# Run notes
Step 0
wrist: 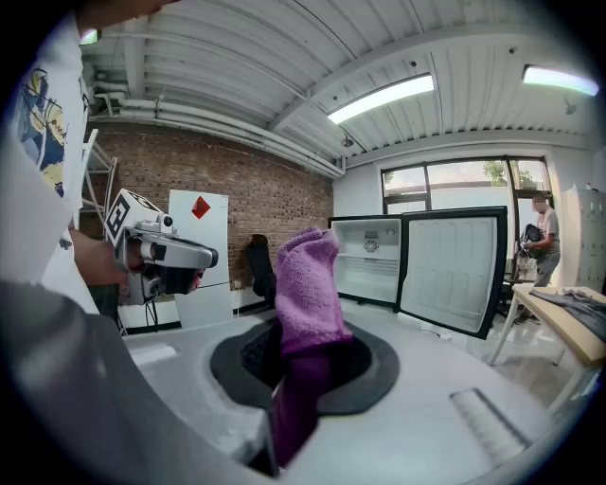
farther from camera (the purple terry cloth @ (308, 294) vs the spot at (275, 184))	The spot at (275, 184).
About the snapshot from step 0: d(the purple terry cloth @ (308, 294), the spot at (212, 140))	7.1 feet.
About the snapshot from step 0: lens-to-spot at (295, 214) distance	7.9 feet.
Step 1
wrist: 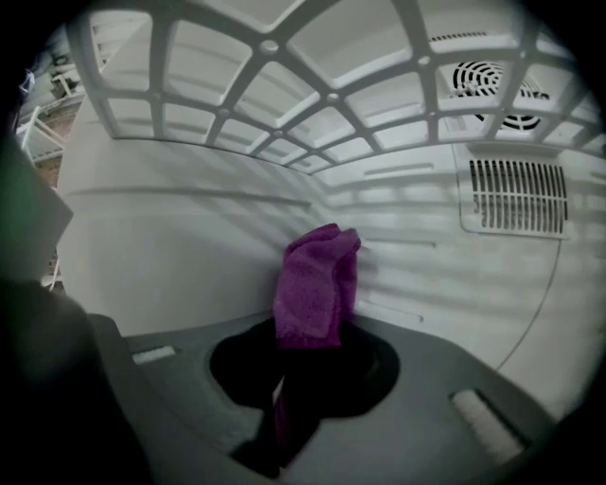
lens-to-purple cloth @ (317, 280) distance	0.3 feet.
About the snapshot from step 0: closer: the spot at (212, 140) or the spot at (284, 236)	The spot at (212, 140).
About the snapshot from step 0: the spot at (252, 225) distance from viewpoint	6.2 feet.
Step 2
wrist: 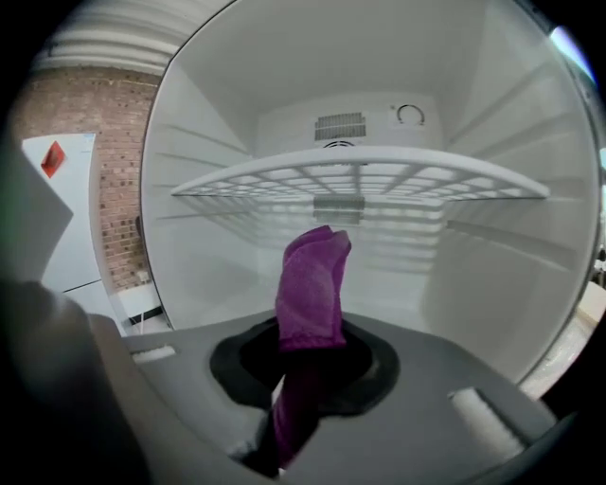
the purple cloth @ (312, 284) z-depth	0.3 feet.
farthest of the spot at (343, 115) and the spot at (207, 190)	The spot at (343, 115).
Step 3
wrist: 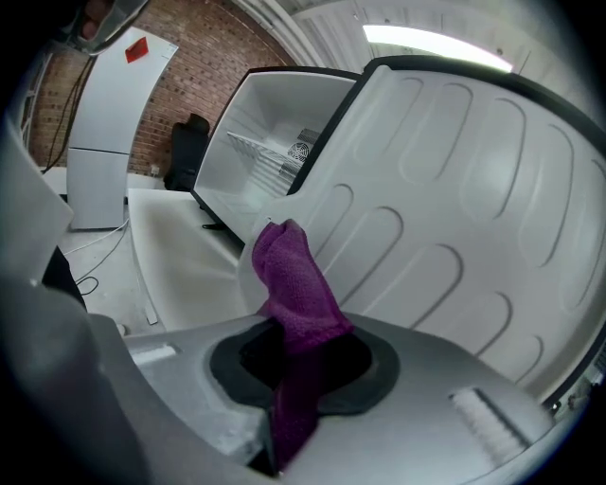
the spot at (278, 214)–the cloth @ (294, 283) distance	0.3 feet.
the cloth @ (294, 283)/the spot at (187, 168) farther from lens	The spot at (187, 168).
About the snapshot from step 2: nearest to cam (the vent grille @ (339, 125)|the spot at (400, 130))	The spot at (400, 130).
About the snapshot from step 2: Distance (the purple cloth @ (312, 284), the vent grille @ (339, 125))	0.8 feet.
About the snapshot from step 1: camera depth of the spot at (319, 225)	0.4 feet.
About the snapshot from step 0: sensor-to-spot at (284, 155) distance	6.7 feet.
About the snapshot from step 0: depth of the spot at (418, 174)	6.9 feet.
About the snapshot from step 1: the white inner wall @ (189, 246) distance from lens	0.2 feet.
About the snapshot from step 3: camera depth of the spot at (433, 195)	0.3 feet.
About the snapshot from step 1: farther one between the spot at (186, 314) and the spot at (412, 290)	The spot at (412, 290).
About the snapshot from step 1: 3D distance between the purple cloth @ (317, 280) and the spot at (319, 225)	0.2 feet.
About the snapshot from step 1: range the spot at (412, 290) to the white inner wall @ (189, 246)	0.5 feet.
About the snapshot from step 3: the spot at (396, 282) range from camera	0.3 feet.
